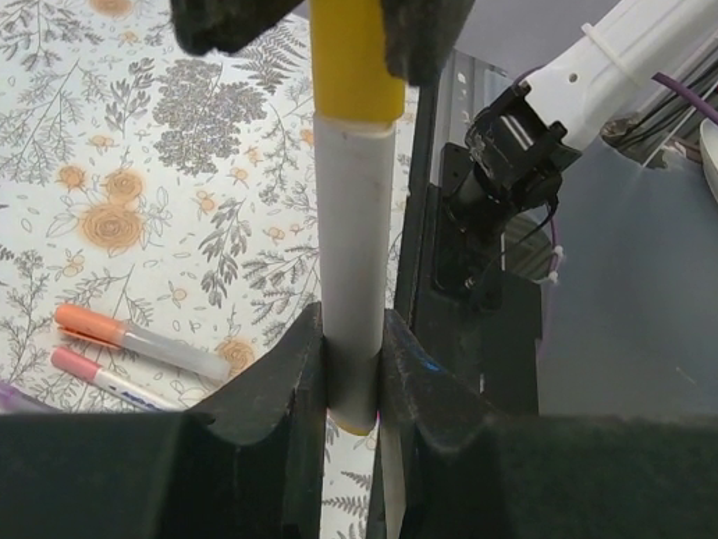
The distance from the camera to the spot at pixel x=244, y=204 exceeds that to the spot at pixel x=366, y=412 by 339 mm.
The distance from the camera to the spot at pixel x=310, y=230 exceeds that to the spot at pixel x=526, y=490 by 449 mm.
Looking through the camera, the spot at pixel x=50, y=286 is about 376 mm away.
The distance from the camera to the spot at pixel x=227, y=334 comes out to 402 mm.
